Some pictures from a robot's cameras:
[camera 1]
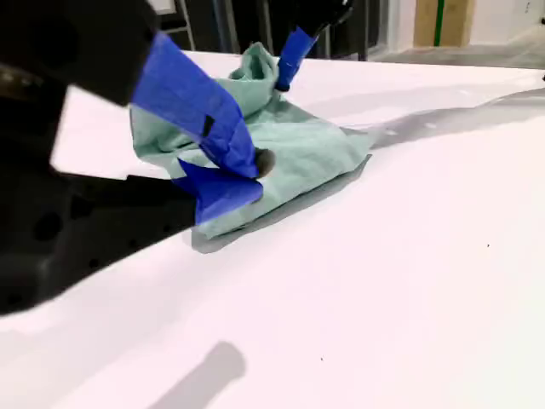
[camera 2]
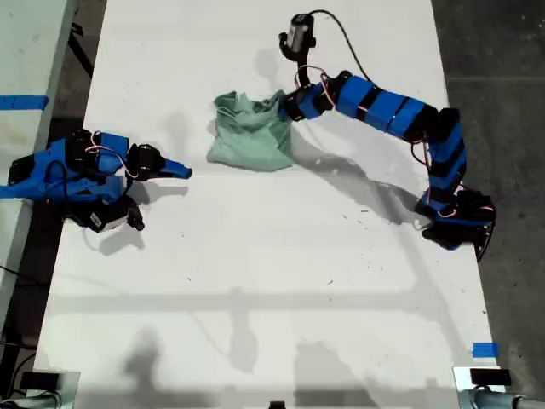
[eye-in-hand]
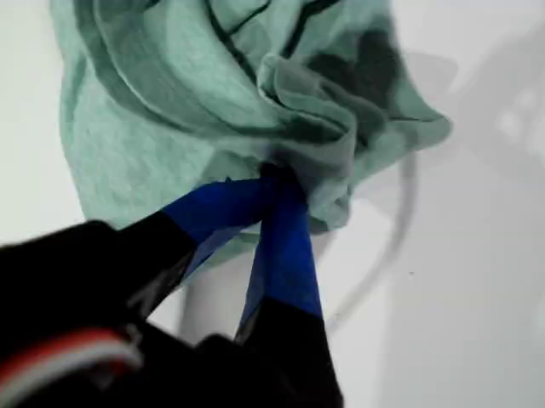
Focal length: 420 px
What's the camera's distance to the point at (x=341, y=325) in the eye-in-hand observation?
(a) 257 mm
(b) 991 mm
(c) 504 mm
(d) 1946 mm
(a)
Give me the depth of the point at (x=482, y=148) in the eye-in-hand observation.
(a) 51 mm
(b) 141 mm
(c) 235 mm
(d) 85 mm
(c)
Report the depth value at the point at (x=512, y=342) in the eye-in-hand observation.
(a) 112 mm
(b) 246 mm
(b)
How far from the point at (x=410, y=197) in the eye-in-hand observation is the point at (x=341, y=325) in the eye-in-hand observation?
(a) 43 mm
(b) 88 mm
(b)
